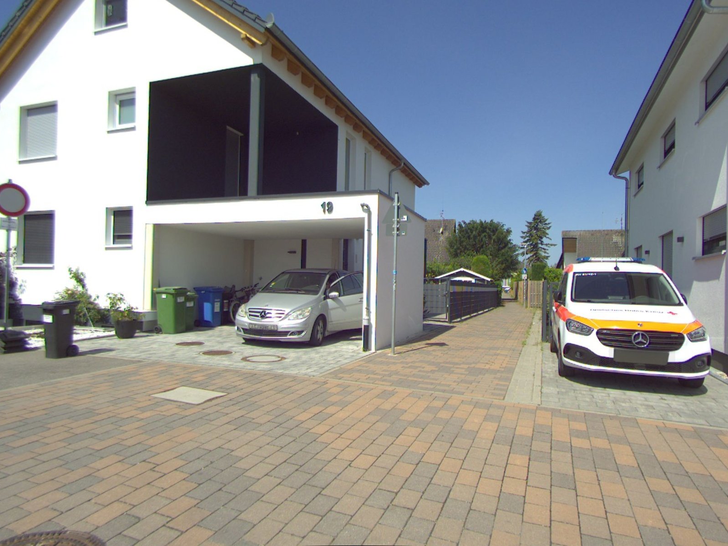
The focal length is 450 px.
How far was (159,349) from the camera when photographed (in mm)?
7837

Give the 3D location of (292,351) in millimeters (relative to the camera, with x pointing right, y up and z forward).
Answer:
(-1314, -1387, 8235)

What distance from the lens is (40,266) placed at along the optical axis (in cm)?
1203

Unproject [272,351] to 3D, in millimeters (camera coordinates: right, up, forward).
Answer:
(-1662, -1367, 8122)

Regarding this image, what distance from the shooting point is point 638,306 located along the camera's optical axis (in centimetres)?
612

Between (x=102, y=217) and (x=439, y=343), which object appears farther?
(x=102, y=217)

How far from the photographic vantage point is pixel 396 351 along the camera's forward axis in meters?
8.55

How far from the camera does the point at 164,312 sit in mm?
10521

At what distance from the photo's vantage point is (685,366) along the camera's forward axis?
5.59 meters

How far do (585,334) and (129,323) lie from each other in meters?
8.92

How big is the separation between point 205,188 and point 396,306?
668 cm

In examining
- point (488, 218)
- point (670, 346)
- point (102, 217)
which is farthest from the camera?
point (488, 218)

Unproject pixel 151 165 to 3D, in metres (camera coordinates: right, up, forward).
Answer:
(-5.28, 2.57, 11.09)

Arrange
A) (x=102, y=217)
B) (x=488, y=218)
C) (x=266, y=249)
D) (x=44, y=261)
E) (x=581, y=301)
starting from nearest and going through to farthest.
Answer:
(x=581, y=301)
(x=102, y=217)
(x=44, y=261)
(x=266, y=249)
(x=488, y=218)

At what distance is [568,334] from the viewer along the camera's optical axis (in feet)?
20.4

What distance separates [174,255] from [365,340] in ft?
20.3

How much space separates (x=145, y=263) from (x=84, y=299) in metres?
1.78

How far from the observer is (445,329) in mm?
12560

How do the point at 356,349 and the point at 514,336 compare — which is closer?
the point at 356,349

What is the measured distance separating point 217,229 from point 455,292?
916 cm

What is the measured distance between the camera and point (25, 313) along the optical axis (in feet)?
40.1

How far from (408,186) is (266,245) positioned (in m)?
9.94

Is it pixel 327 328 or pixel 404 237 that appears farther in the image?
pixel 404 237
